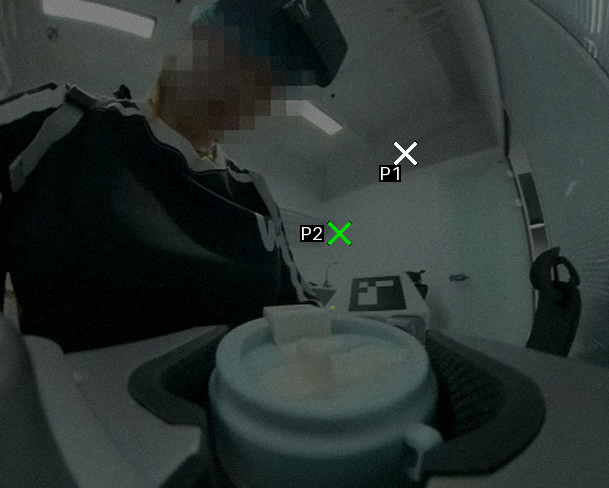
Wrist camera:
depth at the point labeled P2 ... 11.2 feet.
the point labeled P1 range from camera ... 8.3 feet.
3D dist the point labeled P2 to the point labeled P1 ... 5.6 feet.
